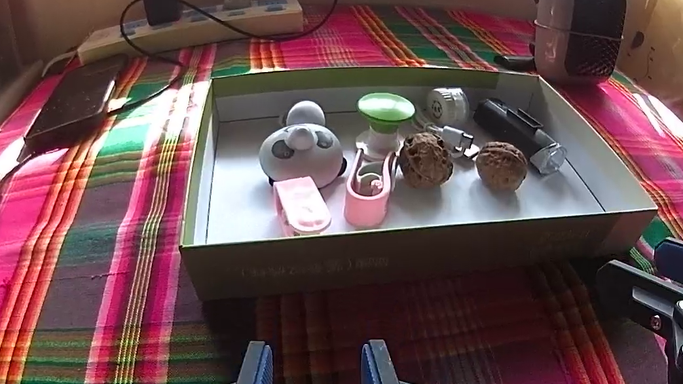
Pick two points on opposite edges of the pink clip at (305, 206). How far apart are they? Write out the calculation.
Physical size ≈ 2.1 cm
Edges: (276, 211), (325, 203)
Size in the image = √((325 − 276)² + (211 − 203)²) = 50 px
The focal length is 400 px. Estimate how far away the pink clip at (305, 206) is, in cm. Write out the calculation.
Depth = focal length × physical size ÷ size in the image = 400 × 2.1 ÷ 50 = 16.8 cm
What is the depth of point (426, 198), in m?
0.210
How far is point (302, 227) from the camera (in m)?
0.160
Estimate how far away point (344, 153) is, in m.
0.235
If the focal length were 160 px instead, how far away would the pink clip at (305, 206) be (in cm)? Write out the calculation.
Depth = focal length × physical size ÷ size in the image = 160 × 2.1 ÷ 50 = 6.7 cm
